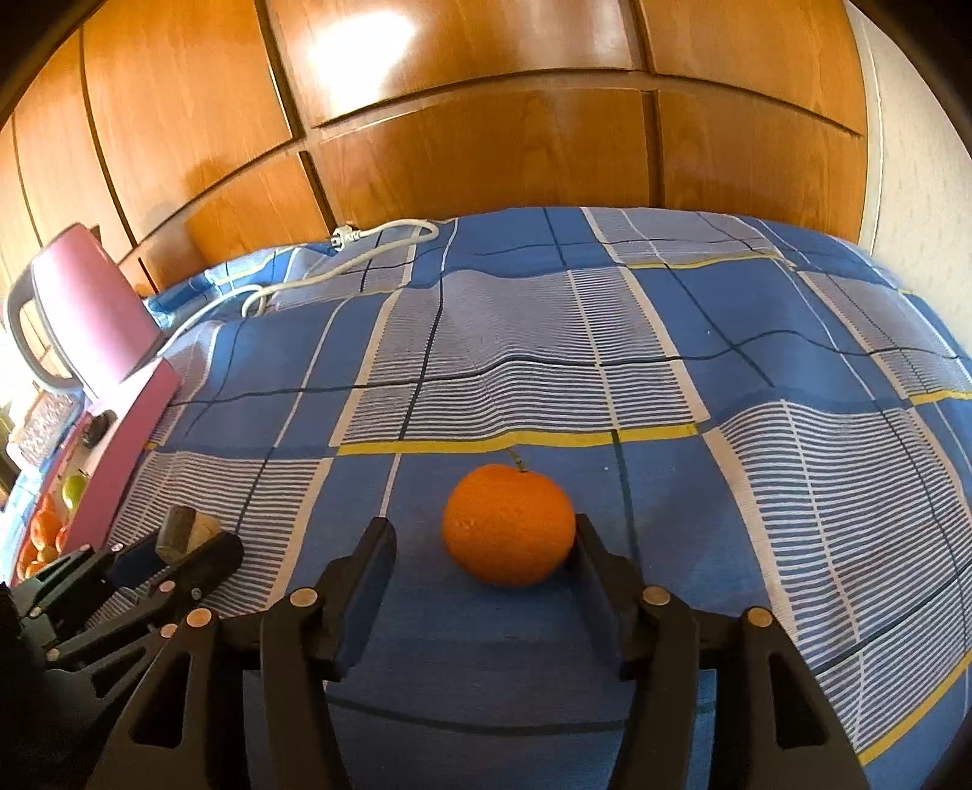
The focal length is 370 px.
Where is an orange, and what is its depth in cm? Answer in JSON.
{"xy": [508, 522], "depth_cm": 9.7}
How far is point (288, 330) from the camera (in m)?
0.257
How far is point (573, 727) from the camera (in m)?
0.073
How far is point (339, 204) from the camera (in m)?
0.374
